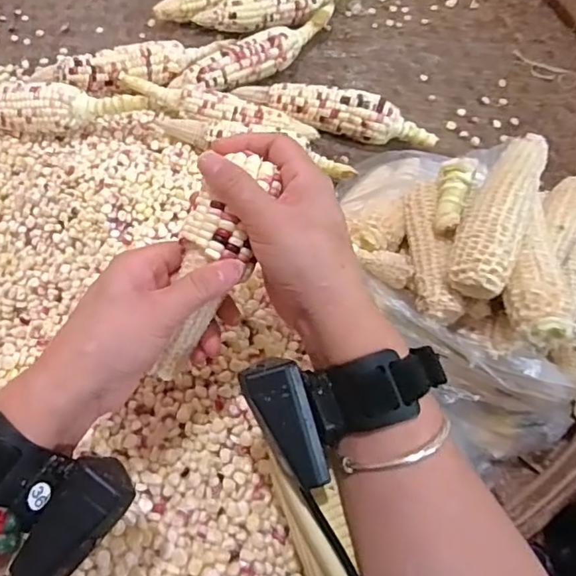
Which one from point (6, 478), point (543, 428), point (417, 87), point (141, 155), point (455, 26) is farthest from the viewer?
point (455, 26)

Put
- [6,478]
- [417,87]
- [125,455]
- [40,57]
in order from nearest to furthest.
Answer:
[6,478]
[125,455]
[40,57]
[417,87]

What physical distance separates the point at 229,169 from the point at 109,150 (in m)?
0.285

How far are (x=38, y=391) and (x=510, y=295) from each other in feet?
0.994

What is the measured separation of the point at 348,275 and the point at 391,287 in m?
0.132

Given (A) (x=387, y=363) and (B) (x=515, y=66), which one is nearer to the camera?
(A) (x=387, y=363)

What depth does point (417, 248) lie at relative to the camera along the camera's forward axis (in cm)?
42.1

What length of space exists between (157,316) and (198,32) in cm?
51.9

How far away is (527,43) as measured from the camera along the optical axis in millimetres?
759

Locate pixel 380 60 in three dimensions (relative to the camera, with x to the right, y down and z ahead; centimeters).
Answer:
(11.4, -29.7, 70.7)

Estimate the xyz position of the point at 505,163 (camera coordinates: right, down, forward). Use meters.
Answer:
(0.153, -0.093, 0.421)

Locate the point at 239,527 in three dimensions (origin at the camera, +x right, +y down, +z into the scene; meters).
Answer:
(-0.039, 0.167, 0.391)

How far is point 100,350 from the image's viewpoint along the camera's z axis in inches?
10.94

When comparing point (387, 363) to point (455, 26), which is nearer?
point (387, 363)

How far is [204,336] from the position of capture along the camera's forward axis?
1.120 ft

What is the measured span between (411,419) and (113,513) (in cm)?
16.0

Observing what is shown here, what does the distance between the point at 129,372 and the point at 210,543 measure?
0.159 m

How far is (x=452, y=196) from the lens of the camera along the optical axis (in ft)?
1.350

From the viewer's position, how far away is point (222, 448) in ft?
1.349

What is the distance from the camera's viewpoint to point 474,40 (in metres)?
0.760

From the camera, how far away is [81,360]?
10.76 inches

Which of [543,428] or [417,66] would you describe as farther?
[417,66]

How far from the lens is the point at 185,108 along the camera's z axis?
0.559 meters
